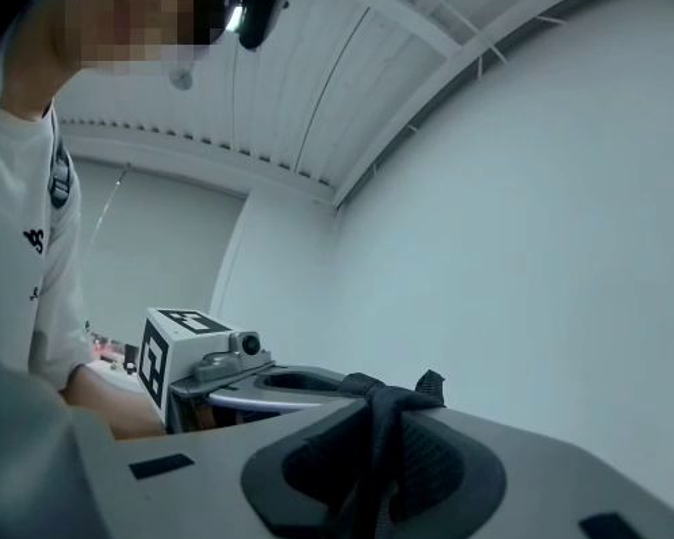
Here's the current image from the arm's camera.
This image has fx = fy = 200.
nearer the camera, point (259,144) or point (451,355)	Point (451,355)
closer: point (191,270) or point (389,161)	Point (389,161)
point (471,351) distance from lens	50 cm
